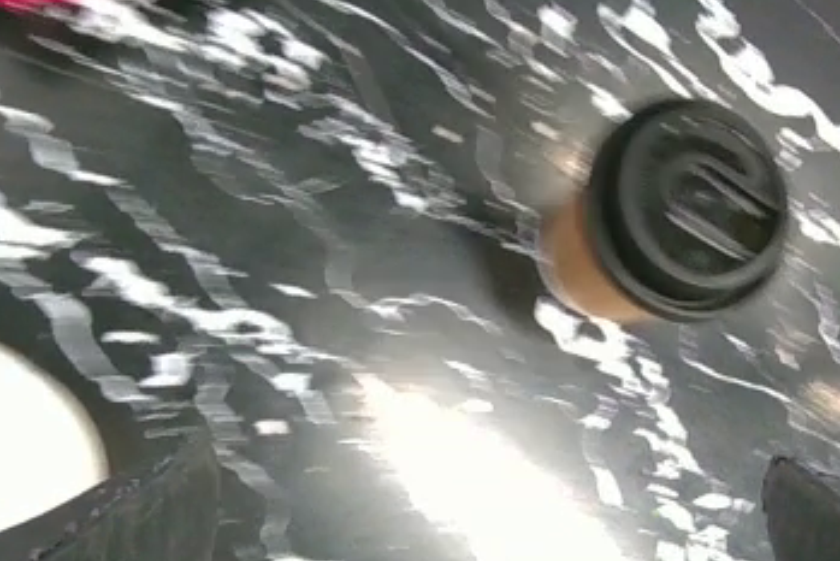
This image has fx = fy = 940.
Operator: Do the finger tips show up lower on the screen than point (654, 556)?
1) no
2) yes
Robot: 1
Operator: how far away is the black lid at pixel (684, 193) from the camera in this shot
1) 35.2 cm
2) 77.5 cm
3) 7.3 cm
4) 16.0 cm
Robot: 1
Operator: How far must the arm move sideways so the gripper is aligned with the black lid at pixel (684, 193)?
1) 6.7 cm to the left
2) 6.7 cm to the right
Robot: 2
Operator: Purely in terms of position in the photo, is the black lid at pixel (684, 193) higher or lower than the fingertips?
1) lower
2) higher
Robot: 2
